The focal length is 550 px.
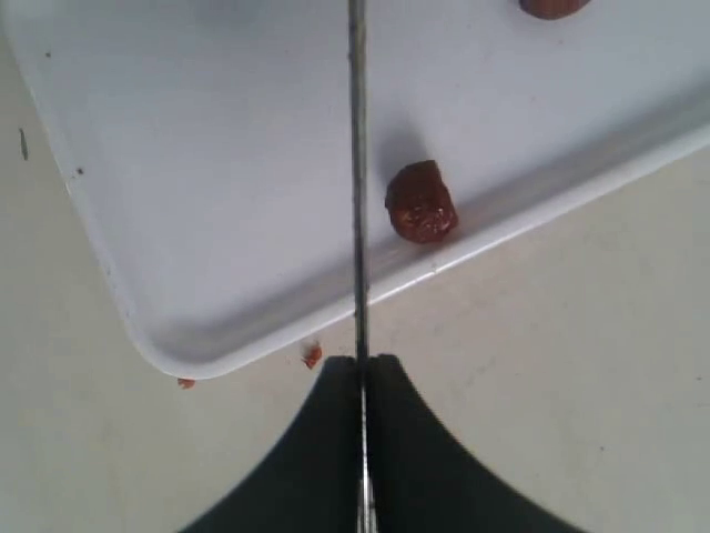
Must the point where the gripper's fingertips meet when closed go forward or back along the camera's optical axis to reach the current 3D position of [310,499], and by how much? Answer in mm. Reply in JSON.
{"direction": "back", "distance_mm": 52}

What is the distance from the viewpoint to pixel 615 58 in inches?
7.52

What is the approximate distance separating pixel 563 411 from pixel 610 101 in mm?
108

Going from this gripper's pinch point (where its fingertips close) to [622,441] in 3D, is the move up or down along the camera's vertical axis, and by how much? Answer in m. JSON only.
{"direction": "down", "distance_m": 0.033}

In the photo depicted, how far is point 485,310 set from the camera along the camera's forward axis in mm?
196

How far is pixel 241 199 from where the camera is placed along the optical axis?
0.695ft

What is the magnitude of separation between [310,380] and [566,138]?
127mm

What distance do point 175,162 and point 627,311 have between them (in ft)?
0.57

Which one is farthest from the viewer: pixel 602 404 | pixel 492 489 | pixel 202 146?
pixel 202 146

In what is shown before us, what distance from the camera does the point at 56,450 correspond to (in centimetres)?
22.2

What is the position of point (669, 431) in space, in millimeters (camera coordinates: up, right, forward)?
(-63, 106, 184)

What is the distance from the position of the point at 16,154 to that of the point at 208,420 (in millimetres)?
136

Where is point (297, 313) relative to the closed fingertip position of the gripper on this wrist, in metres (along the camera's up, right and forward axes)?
(0.008, -0.022, 0.081)

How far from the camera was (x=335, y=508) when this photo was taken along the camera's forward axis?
65mm

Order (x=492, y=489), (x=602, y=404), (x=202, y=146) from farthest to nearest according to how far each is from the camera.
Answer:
(x=202, y=146) → (x=602, y=404) → (x=492, y=489)

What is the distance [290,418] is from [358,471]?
10.6cm

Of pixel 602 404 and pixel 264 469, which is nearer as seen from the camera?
pixel 264 469

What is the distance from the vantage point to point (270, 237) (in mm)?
209

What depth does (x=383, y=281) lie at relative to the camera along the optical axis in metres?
0.19

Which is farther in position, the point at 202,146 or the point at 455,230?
the point at 202,146

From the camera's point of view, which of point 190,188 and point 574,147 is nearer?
point 574,147

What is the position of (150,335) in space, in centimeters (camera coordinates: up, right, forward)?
(-3.5, -7.8, 21.2)

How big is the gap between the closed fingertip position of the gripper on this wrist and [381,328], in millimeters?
83

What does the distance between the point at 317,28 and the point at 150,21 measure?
0.07 m

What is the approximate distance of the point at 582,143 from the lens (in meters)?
0.19

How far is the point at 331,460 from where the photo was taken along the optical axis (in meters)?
0.08

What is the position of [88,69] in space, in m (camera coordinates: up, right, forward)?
(0.071, -0.107, 0.225)
